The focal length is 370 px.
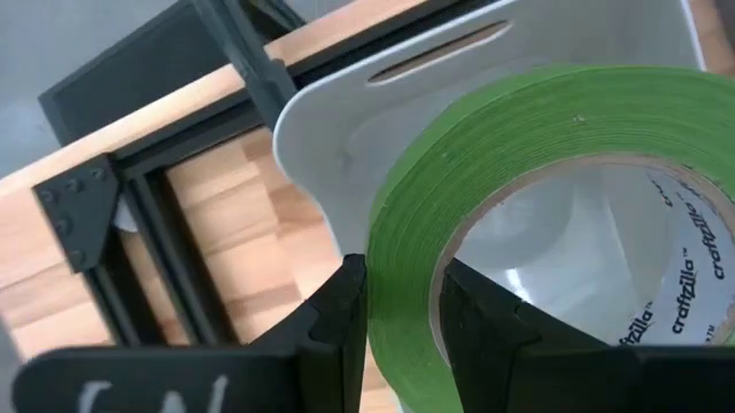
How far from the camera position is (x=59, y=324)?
0.27 metres

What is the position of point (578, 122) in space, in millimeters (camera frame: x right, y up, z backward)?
(47, 20, -84)

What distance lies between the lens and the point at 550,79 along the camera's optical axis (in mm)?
82

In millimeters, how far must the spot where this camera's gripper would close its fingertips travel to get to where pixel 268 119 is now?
122

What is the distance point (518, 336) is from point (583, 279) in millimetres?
147

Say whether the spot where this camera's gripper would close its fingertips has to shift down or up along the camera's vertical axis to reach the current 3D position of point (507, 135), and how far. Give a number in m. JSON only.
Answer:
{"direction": "up", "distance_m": 0.036}

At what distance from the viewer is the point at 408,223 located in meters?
0.09

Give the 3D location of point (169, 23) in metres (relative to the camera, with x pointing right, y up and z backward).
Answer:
(-0.310, 0.289, -0.568)

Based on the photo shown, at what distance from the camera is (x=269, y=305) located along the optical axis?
0.24 m

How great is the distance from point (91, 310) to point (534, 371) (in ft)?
0.98

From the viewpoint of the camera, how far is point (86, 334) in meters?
0.26

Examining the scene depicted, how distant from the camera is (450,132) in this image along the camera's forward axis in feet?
0.28

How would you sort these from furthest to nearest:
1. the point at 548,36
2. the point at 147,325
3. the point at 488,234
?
the point at 147,325, the point at 488,234, the point at 548,36

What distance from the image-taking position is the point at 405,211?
9.1cm

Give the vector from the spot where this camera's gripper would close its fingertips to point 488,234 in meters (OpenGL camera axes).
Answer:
(0.053, 0.006, -0.089)

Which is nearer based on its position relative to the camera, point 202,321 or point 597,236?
point 597,236

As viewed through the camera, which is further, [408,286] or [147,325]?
[147,325]

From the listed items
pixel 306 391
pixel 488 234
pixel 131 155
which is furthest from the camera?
pixel 131 155

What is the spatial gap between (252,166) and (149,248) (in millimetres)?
81

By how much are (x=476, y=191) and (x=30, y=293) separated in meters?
0.33

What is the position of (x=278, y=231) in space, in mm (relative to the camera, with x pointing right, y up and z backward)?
(-57, -13, -232)

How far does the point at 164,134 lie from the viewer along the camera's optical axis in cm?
21.2

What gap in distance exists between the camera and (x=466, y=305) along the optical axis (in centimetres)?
8.0

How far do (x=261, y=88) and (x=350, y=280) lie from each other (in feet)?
0.43

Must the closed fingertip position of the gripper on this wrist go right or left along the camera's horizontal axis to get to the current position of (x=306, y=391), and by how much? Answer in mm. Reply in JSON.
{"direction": "left", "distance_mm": 17}

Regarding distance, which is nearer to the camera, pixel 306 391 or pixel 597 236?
pixel 306 391

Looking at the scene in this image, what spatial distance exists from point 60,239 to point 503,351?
0.921ft
